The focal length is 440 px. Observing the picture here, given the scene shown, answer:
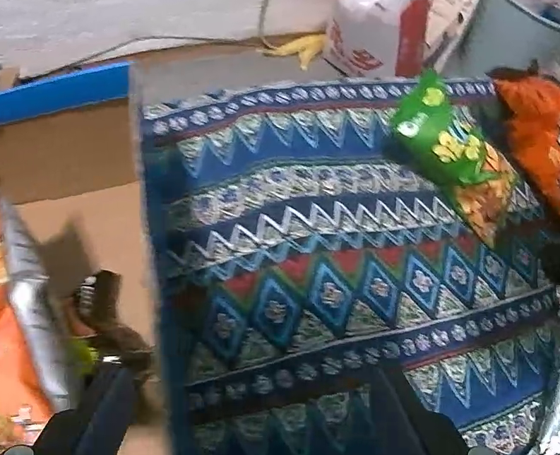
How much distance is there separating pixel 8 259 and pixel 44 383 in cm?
6.5

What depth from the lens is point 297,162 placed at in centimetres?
30.4

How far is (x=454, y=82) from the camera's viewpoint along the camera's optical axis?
1.208ft

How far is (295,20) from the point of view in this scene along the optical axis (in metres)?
0.89

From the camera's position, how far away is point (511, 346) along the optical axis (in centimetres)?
27.3

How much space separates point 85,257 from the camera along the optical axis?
275 mm

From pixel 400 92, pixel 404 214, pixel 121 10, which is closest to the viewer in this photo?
pixel 404 214

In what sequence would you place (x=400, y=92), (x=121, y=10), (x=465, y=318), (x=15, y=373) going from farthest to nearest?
(x=121, y=10) → (x=400, y=92) → (x=465, y=318) → (x=15, y=373)

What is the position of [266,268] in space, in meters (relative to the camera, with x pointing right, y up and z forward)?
(-0.008, -0.026, 0.268)

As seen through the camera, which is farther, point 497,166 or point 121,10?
point 121,10

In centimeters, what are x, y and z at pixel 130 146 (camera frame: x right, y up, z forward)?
(-9.7, 5.4, 27.0)

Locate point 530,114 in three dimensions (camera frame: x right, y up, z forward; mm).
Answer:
(201, 93, 297)

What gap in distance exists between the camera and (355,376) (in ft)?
0.77

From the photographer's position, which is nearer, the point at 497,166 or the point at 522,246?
the point at 497,166

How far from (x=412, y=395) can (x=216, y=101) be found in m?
0.29

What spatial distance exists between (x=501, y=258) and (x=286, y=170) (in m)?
0.18

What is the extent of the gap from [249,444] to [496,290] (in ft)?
0.68

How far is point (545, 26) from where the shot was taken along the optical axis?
0.69 m

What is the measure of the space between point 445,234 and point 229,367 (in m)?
0.18

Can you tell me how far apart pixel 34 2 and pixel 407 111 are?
0.77 metres

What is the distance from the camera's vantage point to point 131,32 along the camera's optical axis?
2.673 feet

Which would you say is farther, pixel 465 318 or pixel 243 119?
pixel 243 119

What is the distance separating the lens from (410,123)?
283 mm
